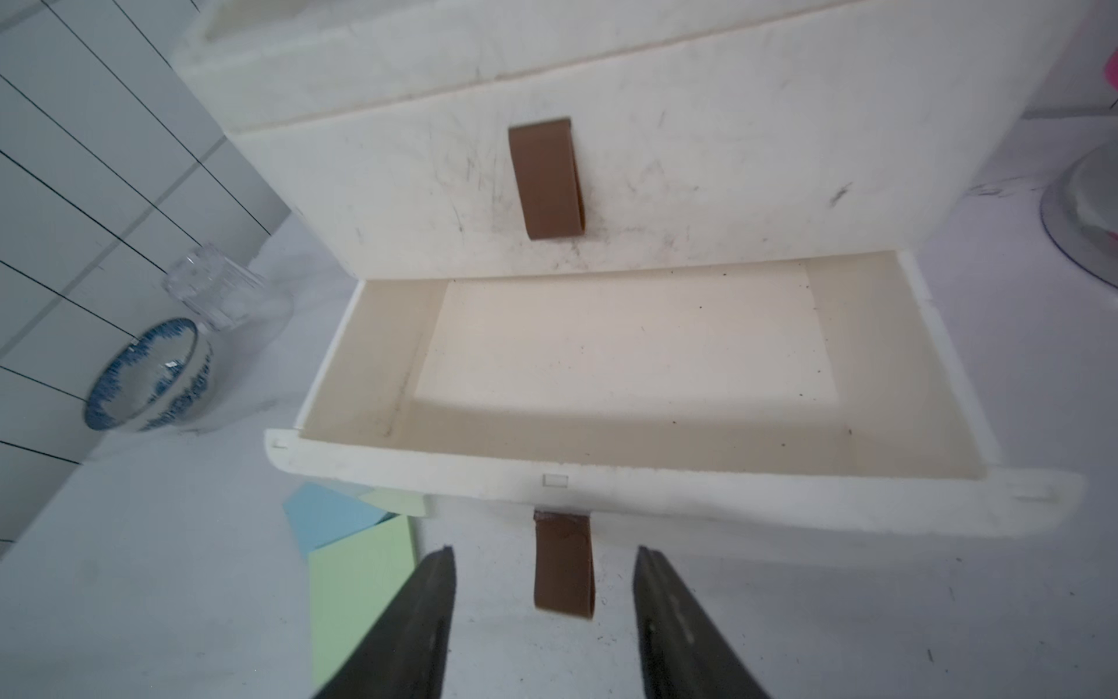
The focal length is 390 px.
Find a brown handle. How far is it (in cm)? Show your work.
Location: (563, 562)
Opposite edges: (535, 564), (593, 564)
Apparent size = 593 - 535 = 58 px
Physical size: about 2.1 cm
Distance from the camera = focal length * physical size / apparent size = 390 * 2.1 / 58 = 14.1 cm
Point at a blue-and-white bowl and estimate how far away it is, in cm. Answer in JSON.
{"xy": [146, 378], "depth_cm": 42.2}
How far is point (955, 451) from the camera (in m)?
0.113
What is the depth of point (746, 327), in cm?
20.0
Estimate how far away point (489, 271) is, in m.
0.187
